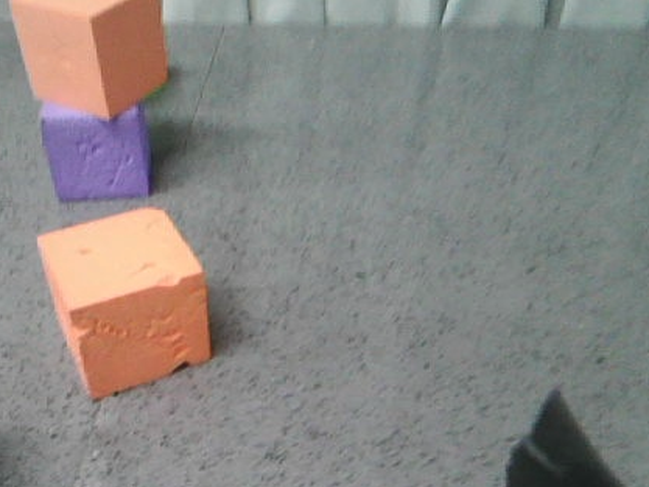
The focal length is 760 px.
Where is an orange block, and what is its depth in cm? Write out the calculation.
Location: (123, 274)
Opposite edges: (105, 218), (157, 377)
Size in the image = √((157 − 105)² + (377 − 218)²) = 167 px
Physical size ≈ 8.1 cm
Distance = focal length × physical size / size in the image = 760 × 8.1 / 167 = 36.9 cm
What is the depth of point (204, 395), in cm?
36.5
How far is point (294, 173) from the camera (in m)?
0.506
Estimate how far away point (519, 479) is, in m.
0.105
